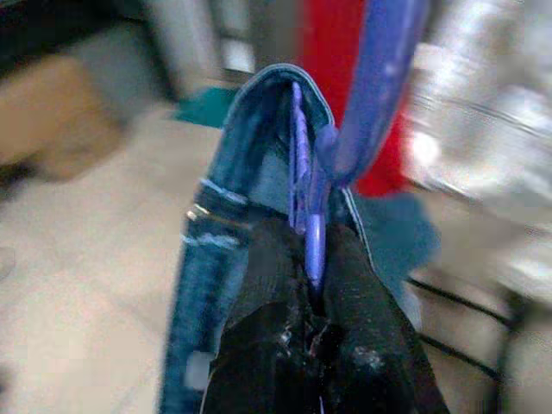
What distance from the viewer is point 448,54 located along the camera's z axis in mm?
416

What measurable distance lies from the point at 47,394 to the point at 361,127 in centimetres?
109.0

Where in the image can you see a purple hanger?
(313, 233)

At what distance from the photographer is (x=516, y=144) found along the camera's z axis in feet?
1.55

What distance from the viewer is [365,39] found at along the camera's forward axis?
0.178 ft

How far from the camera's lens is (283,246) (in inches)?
2.97

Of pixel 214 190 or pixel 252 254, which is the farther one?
pixel 214 190

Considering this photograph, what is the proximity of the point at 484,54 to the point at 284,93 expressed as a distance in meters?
0.40

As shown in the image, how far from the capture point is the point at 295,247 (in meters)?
0.08

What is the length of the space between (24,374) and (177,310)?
987 millimetres

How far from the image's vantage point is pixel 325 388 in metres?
0.06

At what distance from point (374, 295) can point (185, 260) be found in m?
0.15

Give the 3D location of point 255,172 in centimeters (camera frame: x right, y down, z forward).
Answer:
(-1.2, -1.7, 19.1)

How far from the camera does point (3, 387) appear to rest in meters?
0.87

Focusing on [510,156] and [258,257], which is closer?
[258,257]

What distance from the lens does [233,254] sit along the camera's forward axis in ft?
0.66

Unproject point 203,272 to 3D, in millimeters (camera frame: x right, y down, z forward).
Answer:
(-43, 41, 201)

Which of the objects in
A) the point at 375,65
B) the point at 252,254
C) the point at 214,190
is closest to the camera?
the point at 375,65
